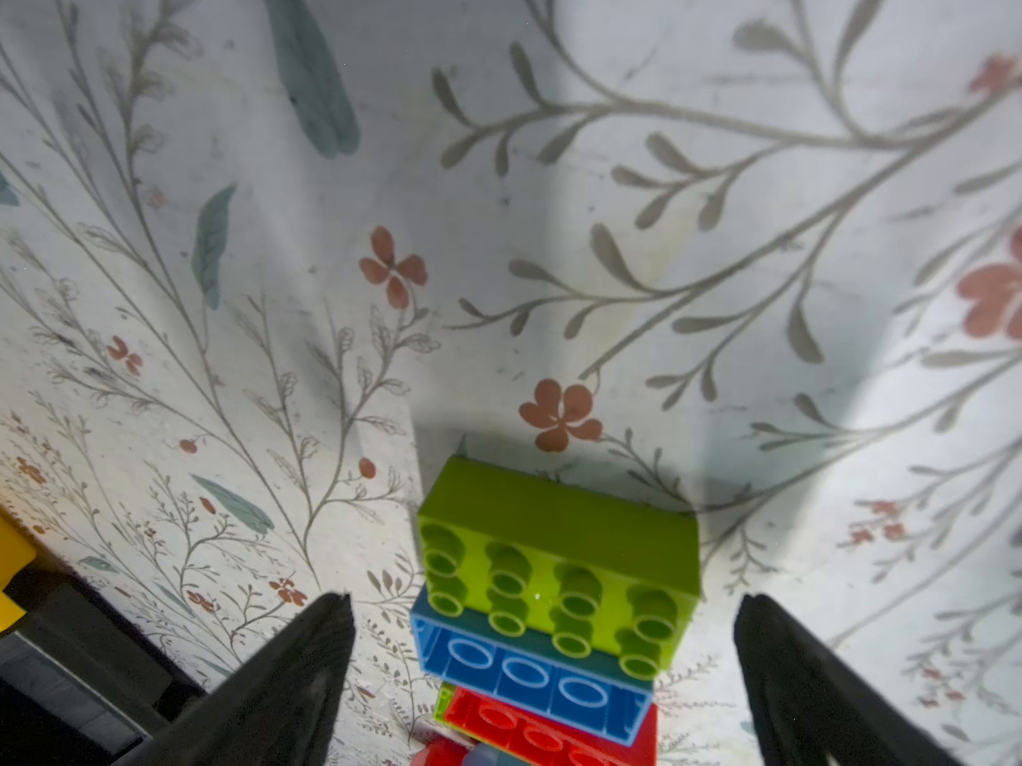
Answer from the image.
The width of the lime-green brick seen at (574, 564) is 3.5 centimetres.
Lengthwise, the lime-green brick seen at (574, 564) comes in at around 6.3 centimetres.
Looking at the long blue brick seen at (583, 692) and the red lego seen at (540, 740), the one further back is the red lego.
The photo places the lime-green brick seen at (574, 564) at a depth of 9.4 centimetres.
